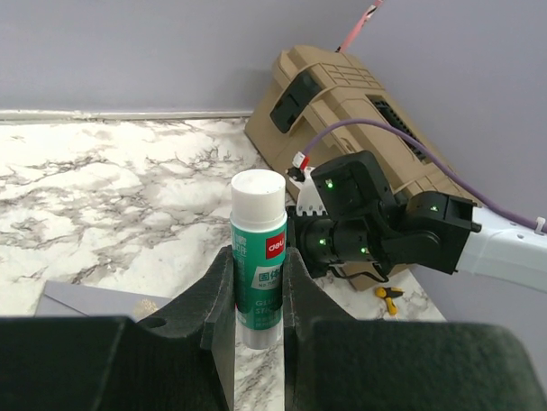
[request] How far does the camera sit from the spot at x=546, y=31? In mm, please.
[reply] About 592 mm
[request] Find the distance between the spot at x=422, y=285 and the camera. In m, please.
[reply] About 0.799 m
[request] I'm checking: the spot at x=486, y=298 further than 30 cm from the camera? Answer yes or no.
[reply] Yes
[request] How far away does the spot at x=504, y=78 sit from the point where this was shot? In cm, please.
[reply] About 64.4 cm
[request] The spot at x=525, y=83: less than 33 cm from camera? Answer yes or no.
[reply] No
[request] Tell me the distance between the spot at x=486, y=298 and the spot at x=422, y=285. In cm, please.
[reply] About 13.0 cm
